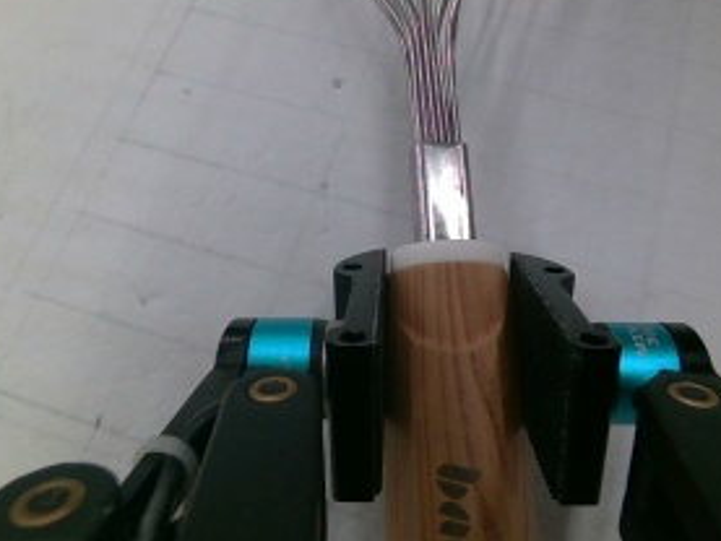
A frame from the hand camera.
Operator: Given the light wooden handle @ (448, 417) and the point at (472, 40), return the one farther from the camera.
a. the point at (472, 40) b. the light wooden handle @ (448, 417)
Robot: a
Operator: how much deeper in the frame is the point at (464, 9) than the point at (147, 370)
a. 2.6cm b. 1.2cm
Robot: a
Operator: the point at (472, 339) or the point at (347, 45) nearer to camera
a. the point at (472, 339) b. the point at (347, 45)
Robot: a
